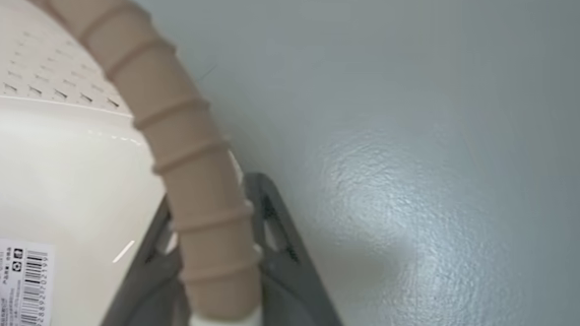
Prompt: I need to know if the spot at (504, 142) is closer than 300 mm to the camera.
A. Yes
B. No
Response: A

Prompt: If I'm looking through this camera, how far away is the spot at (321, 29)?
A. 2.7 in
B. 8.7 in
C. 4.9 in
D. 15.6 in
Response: B

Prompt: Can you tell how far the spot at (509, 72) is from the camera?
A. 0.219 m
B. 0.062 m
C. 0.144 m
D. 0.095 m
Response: A

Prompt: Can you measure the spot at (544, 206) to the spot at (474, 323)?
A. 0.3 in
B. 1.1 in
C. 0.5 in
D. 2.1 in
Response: D

